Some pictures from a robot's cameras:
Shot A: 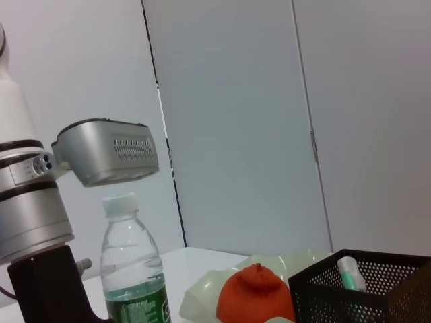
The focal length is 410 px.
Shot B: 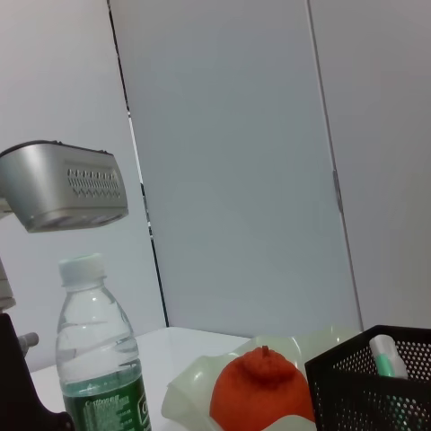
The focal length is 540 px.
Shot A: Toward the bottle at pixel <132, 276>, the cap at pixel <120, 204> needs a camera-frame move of 0.5 inches to the right, 2.6 inches down and 0.2 inches back.
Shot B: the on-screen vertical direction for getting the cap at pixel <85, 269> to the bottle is down
